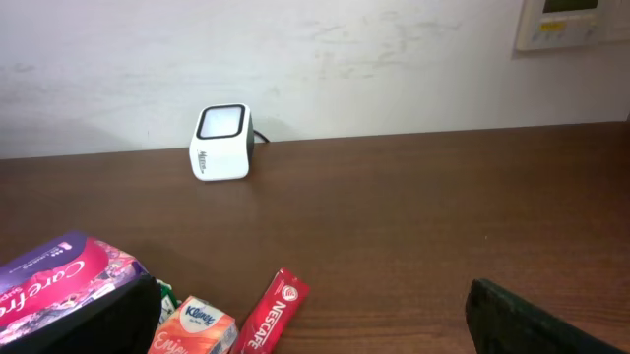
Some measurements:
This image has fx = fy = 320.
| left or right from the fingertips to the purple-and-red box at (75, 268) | Left |
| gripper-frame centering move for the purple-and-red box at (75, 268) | Left by 20.7 centimetres, down by 11.7 centimetres |
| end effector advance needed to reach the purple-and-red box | 14.3 centimetres |
